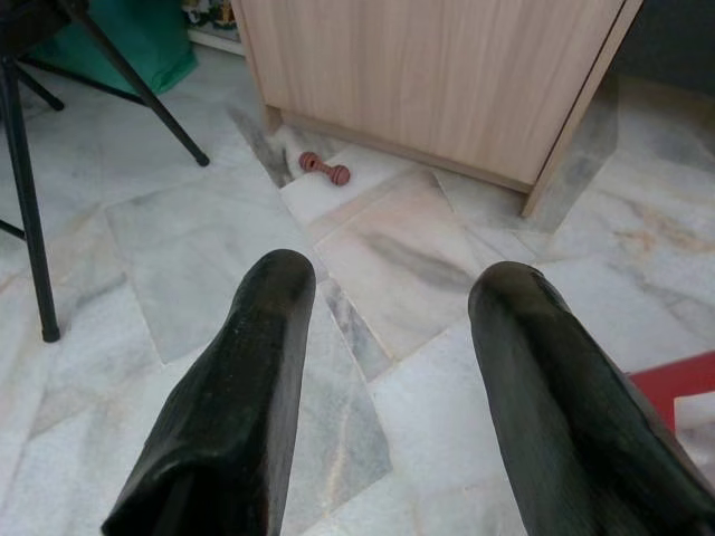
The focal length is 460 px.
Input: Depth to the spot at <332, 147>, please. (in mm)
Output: 976mm
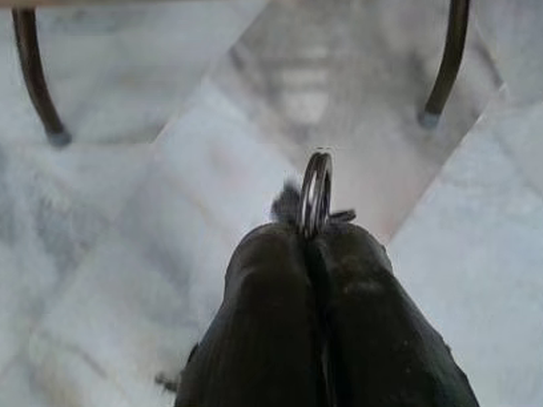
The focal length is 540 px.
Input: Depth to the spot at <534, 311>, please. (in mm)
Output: 689mm
